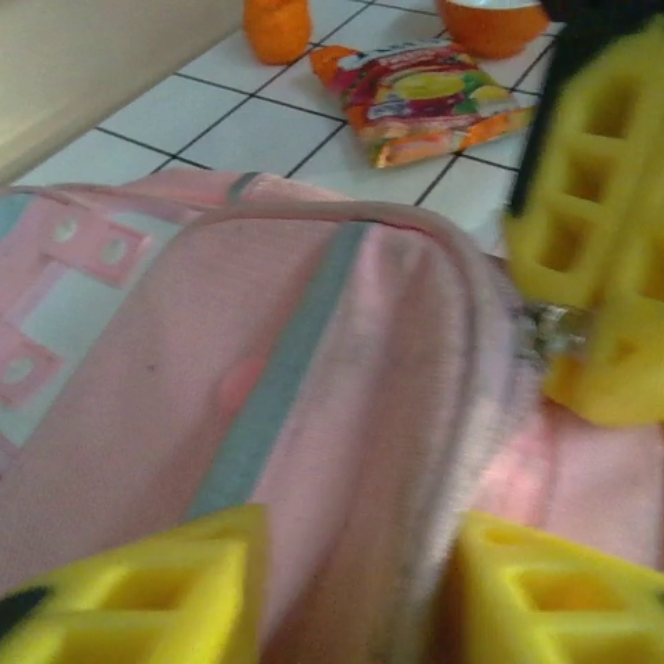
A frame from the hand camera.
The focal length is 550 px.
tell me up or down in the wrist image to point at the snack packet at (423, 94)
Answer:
To point right at the snack packet at (423, 94), the image-frame shift for the gripper is up.
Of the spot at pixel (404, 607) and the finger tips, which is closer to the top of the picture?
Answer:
The finger tips are closer to the top edge than the spot at pixel (404, 607).
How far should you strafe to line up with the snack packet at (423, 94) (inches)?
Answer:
To line the gripper up with the snack packet at (423, 94), it needs to move 2.1 inches right.
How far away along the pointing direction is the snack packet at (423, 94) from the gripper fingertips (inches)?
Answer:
The gripper's remaining advance to be level with the snack packet at (423, 94) is 14.3 inches.
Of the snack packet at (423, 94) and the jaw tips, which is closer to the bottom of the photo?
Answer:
The jaw tips are closer to the bottom edge than the snack packet at (423, 94).
